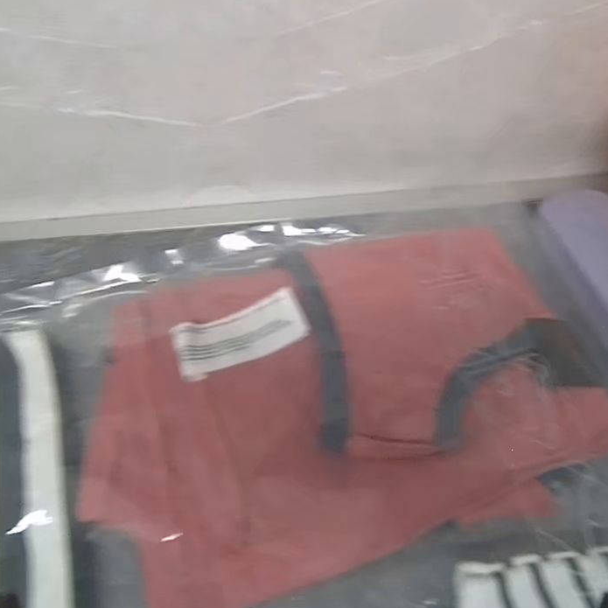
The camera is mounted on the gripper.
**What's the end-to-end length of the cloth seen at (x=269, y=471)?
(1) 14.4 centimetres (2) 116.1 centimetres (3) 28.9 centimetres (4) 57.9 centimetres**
(3)

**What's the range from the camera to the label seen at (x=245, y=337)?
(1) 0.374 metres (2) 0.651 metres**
(1)

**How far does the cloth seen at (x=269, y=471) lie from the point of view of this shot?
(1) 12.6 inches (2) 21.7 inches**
(1)

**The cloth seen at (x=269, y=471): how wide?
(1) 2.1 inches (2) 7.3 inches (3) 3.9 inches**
(2)

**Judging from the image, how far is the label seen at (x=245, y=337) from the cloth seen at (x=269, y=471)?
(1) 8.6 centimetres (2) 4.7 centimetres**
(1)

